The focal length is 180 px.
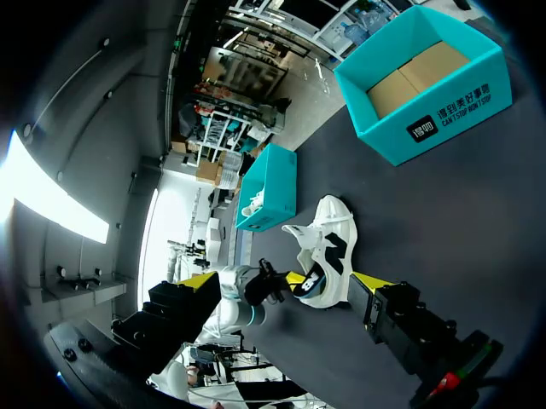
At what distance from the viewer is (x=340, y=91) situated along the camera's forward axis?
1893mm

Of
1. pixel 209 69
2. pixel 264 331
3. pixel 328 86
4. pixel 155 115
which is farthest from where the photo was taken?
pixel 209 69

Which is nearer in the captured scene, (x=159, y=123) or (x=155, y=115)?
(x=155, y=115)

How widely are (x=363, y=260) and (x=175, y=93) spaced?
4.622 metres

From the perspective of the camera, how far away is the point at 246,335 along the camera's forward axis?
0.878m

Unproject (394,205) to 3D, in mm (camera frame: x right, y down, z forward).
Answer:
(235, -9, 334)

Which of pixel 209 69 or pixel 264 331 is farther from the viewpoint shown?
pixel 209 69

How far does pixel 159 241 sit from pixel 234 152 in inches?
124.43

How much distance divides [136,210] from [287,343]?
17.048ft

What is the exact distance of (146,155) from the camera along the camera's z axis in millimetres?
4008

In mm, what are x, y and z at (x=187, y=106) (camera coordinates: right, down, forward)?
(-1787, -1890, 2532)

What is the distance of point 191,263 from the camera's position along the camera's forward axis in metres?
3.854

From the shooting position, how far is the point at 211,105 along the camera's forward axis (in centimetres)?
271.3

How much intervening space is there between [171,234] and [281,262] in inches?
179.22

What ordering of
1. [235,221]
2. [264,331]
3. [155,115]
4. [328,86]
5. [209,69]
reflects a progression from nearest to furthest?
[264,331] < [235,221] < [328,86] < [155,115] < [209,69]

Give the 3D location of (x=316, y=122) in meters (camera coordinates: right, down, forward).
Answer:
(0.436, -1.225, 2.268)

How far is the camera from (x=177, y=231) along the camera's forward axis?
4.171 m

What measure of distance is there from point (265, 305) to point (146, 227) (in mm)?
4722

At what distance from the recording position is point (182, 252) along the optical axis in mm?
1606

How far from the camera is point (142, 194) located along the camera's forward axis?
388.5 centimetres

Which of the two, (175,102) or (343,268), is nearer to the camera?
(343,268)

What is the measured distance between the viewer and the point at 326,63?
2.243 meters

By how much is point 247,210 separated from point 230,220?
101.0cm
